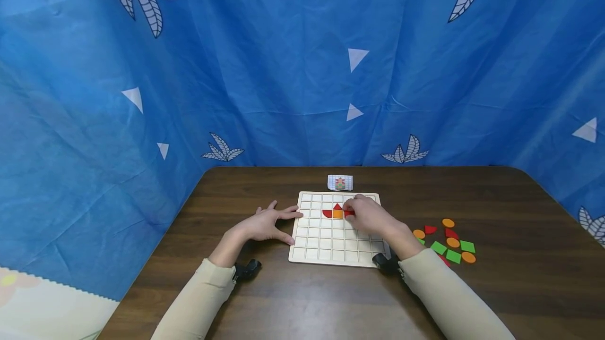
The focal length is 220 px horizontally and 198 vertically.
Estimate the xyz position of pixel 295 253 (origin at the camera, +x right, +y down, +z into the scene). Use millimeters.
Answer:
(-18, 210, 495)

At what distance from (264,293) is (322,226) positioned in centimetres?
20.6

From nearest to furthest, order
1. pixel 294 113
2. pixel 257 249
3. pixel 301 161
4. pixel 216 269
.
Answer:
1. pixel 216 269
2. pixel 257 249
3. pixel 294 113
4. pixel 301 161

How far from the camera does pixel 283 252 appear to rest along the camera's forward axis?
1.632 ft

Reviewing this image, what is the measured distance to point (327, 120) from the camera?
590 mm

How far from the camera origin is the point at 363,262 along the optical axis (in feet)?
1.528

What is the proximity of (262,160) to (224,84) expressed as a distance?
11.16 inches

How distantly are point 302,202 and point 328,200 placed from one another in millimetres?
73

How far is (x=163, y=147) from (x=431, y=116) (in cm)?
67.6

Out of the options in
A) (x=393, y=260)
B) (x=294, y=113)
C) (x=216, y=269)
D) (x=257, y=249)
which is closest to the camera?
(x=216, y=269)

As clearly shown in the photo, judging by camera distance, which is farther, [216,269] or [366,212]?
[366,212]

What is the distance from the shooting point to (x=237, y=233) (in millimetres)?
443

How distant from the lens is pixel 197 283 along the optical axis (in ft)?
1.256

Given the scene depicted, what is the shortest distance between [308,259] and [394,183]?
0.356 m

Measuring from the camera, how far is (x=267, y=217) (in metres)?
0.498

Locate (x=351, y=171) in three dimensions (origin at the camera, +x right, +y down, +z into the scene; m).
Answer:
(0.154, 0.005, 0.696)

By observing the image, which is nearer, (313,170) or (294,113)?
(294,113)

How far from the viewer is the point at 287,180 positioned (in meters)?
0.681

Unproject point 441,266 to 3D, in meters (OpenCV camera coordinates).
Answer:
(0.232, 0.180, 0.363)

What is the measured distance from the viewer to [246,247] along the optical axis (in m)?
0.511

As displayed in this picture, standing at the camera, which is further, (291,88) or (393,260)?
(291,88)

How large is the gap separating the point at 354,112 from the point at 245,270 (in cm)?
49.5

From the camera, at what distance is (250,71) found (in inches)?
19.68
